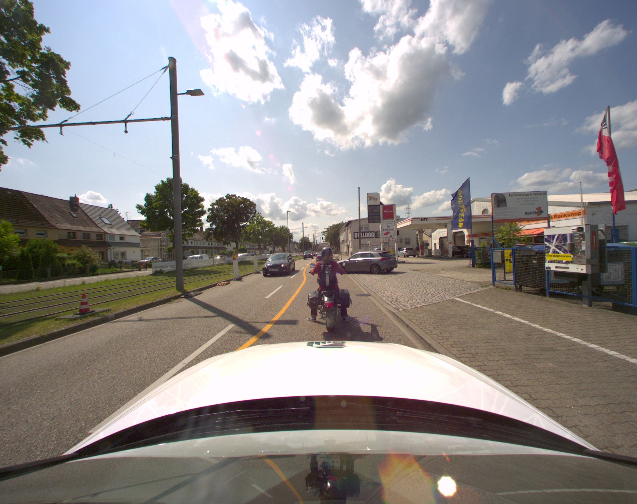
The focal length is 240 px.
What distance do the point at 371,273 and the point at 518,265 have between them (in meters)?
8.21

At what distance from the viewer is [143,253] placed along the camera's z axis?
48.2 metres

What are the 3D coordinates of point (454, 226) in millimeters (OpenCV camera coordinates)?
(9067, -1650, 16417)

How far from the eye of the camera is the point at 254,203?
44.2 meters

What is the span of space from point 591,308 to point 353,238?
4489 cm

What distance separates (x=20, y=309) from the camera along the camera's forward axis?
803cm

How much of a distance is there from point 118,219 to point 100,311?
47.5 metres

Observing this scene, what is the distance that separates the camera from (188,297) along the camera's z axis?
915cm

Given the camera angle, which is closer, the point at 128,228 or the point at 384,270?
the point at 384,270

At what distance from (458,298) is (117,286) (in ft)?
56.5

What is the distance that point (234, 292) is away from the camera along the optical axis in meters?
9.70

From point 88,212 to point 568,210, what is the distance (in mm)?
61171

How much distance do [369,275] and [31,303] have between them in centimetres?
1449

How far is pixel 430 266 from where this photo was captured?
59.6 ft

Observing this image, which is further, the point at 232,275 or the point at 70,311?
the point at 232,275

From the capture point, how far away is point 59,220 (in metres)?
31.5

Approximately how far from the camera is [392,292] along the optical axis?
8311 millimetres

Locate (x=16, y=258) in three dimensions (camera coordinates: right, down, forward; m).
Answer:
(-27.72, 0.66, 21.52)

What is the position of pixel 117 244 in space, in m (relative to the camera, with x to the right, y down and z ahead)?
(-32.84, -0.91, 38.14)

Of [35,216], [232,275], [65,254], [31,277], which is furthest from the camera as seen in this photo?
[35,216]

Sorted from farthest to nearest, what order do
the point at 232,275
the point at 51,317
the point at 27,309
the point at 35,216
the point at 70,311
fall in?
the point at 35,216 > the point at 232,275 > the point at 27,309 > the point at 70,311 > the point at 51,317

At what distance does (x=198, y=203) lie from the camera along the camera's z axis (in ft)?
83.9

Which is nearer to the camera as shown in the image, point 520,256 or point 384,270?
point 520,256
